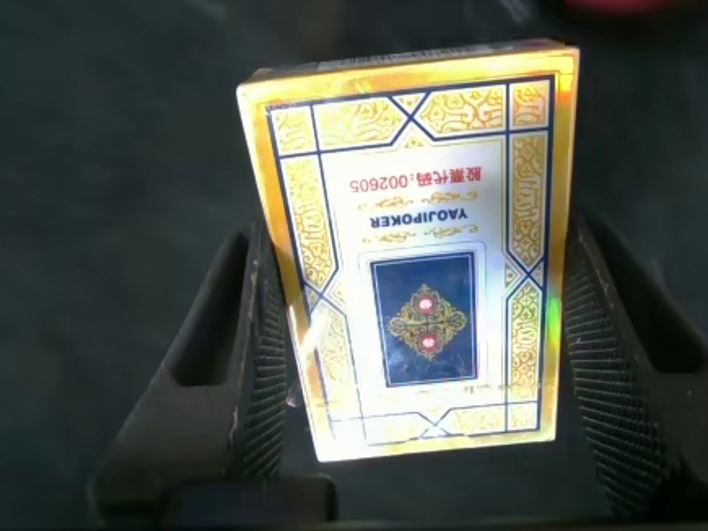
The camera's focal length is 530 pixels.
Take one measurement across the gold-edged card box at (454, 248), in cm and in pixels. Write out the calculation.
Physical span ≈ 6.2 cm
Opposite edges: (279, 266), (564, 238)
Span in the image = √((564 - 279)² + (266 - 238)²) = 286 px
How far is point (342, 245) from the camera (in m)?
0.11
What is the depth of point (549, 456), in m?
0.19
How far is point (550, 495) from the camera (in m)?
0.20
